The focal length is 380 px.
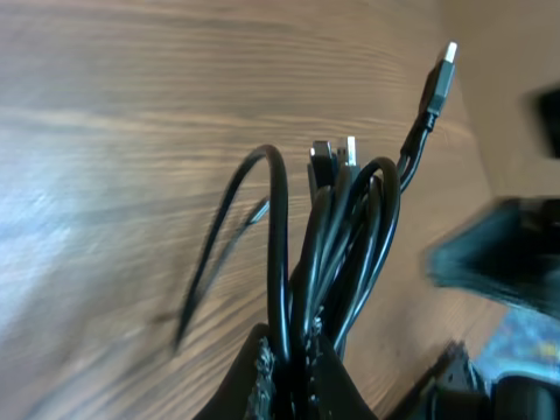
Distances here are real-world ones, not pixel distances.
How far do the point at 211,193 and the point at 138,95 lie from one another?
0.10m

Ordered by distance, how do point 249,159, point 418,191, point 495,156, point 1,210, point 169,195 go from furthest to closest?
1. point 495,156
2. point 418,191
3. point 249,159
4. point 169,195
5. point 1,210

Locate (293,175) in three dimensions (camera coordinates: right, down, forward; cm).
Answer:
(1.5, -3.8, 41.4)

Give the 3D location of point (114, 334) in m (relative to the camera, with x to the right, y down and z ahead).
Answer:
(-0.111, 0.084, 0.258)

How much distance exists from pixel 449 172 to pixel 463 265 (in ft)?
1.95

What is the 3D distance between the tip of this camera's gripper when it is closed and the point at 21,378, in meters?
0.20

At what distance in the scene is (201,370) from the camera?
29.5cm

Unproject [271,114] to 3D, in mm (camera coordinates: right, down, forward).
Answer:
(-9, -103, 411)

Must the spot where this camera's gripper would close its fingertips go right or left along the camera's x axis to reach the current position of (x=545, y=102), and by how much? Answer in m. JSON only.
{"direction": "right", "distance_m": 0.141}

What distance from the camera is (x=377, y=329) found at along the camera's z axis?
0.46 m

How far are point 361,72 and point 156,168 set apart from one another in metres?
0.38

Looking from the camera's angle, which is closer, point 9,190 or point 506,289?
point 506,289

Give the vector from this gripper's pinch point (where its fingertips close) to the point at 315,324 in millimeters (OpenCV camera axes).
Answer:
(6, -7, -6)

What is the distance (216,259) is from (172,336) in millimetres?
71

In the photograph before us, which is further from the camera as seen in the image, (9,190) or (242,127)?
(242,127)

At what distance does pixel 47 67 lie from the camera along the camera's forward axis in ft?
0.87

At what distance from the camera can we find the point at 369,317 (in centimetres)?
45.5

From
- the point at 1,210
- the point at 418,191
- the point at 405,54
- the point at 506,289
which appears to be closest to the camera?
the point at 506,289

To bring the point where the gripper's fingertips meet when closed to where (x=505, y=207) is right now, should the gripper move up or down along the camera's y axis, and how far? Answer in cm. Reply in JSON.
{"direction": "up", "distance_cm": 3.6}

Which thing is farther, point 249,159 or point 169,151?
point 249,159

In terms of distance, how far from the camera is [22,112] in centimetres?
24.9

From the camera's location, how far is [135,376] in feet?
0.86

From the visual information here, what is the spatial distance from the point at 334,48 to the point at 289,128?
0.593ft

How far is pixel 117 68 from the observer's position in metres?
0.30

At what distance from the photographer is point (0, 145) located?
23.7cm

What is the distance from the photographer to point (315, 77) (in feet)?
1.59

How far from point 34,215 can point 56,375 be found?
3.87 inches
